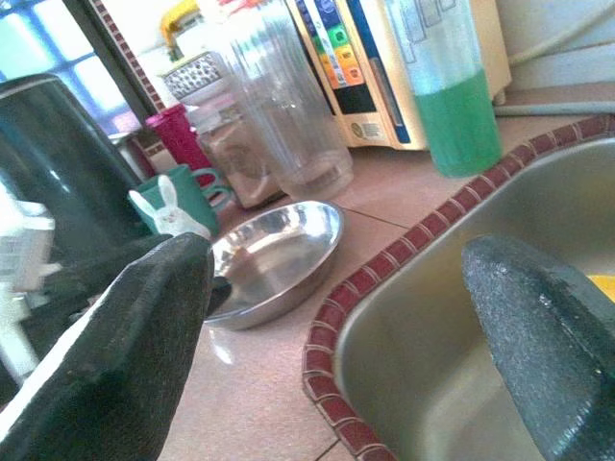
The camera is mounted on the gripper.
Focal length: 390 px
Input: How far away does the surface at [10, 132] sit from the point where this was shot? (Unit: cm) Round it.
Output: 44 centimetres
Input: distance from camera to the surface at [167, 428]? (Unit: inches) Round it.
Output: 3 inches
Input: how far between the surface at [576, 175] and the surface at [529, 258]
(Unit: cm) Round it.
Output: 31 centimetres
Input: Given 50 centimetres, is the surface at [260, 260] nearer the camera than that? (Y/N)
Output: Y
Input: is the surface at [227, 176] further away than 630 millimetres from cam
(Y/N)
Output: N
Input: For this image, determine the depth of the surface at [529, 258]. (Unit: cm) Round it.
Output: 8 centimetres
